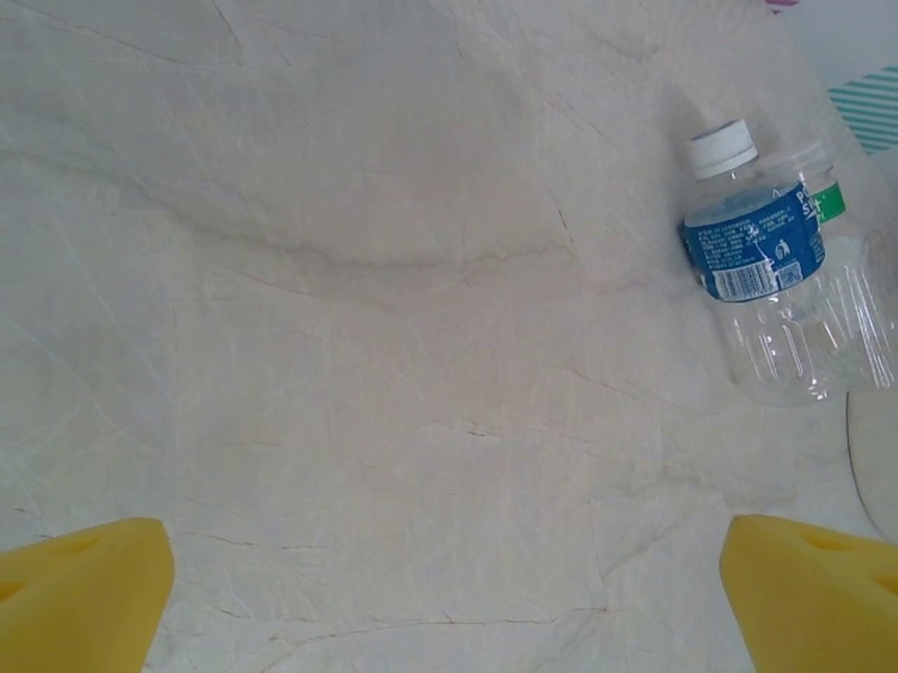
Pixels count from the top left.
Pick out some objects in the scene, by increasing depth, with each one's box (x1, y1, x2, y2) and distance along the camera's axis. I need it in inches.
clear plastic bottle: [682, 119, 855, 407], 11.1 in
clear plastic bottle: [756, 142, 895, 388], 13.5 in

